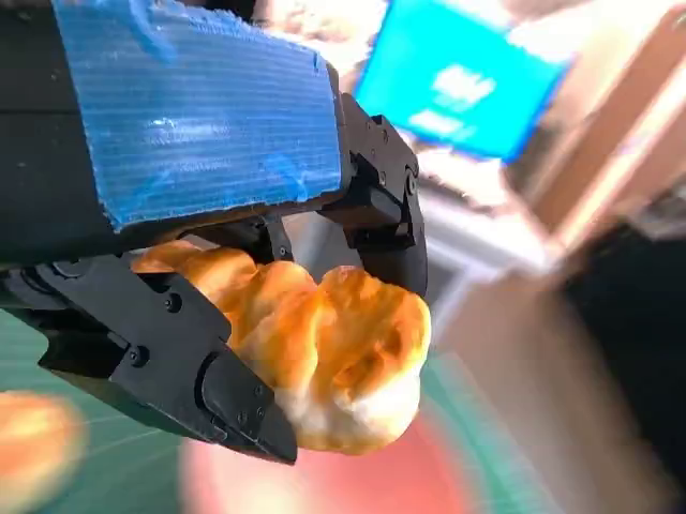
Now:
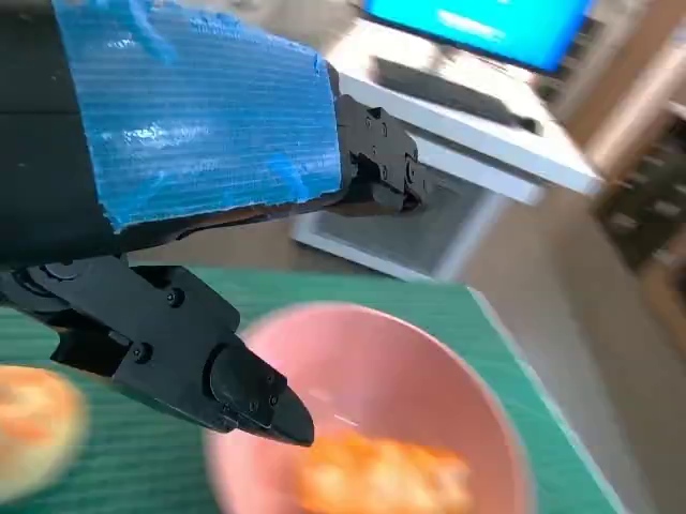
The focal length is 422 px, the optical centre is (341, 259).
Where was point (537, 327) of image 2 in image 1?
[515, 403]
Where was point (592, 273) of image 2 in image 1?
[566, 351]
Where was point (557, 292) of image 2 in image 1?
[534, 369]
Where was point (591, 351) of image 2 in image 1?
[569, 430]
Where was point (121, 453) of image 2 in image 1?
[110, 478]
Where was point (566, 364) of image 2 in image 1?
[545, 442]
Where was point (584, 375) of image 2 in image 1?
[563, 454]
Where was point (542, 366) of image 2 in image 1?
[521, 444]
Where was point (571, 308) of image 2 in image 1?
[548, 386]
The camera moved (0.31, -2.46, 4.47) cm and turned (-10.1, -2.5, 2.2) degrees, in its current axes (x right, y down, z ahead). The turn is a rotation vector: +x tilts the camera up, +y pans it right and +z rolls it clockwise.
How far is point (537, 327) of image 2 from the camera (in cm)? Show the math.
In image 1: (515, 403)
Lens distortion: small
With the camera's turn undone = (515, 403) rotated by (10.1, 2.5, -2.2) degrees = (533, 319)
Disparity in y = 319 - 327 = -8 px, too small to triangulate
Depth by eye ≈ 182.4 cm
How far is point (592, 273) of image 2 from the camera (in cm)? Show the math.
In image 1: (566, 351)
Lens distortion: small
With the camera's turn undone = (566, 351) rotated by (10.1, 2.5, -2.2) degrees = (587, 267)
Disparity in y = 267 - 273 = -6 px, too small to triangulate
Depth by eye ≈ 239.0 cm
